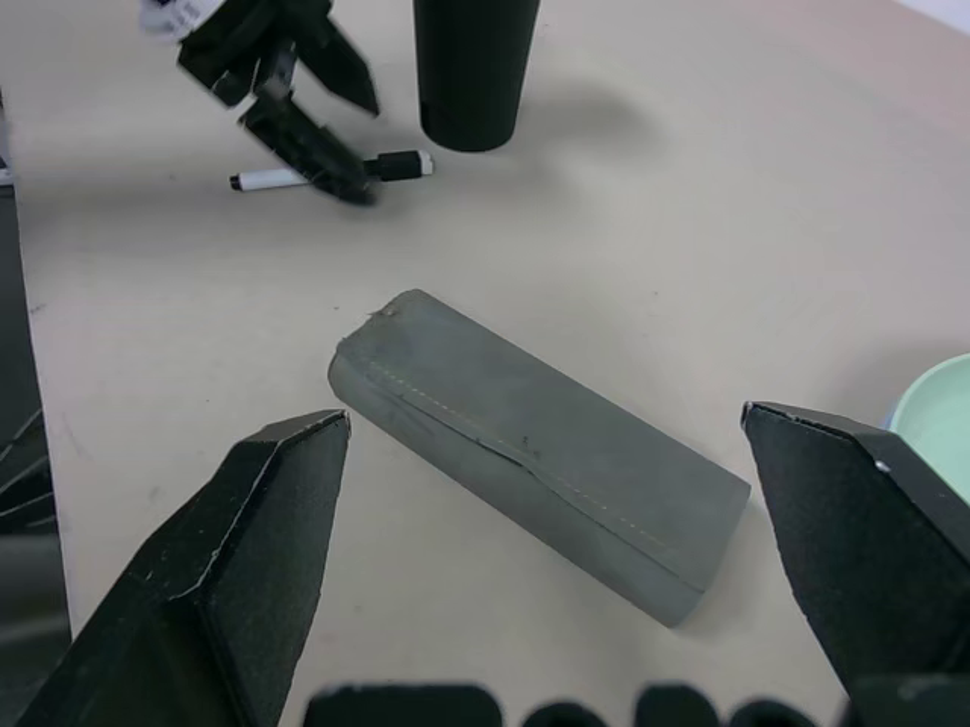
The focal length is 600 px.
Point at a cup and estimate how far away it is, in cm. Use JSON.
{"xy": [472, 68], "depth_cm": 30.9}
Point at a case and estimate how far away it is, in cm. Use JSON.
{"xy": [537, 453], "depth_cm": 21.7}
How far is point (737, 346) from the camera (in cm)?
27.2
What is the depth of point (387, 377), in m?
0.227
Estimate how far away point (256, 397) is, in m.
0.241
